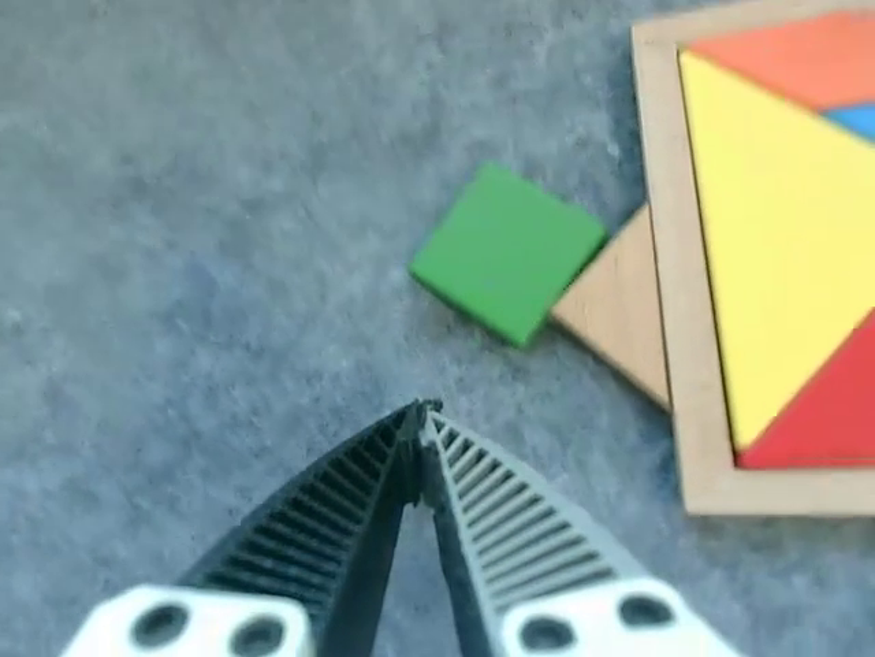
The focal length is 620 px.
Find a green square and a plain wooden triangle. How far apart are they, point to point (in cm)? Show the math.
Green square: pixel (506, 249), depth ≈ 15.2 cm
Plain wooden triangle: pixel (622, 310), depth ≈ 14.2 cm
Difference in the image plane ≈ 3.0 cm
Depth difference = 15.2 - 14.2 = 1.0 cm
Distance = √(difference in the image plane² + depth difference²) = √(3.0² + 1.0²) = 3.2 cm
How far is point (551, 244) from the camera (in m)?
0.15
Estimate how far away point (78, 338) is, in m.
0.20
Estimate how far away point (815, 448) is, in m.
0.12
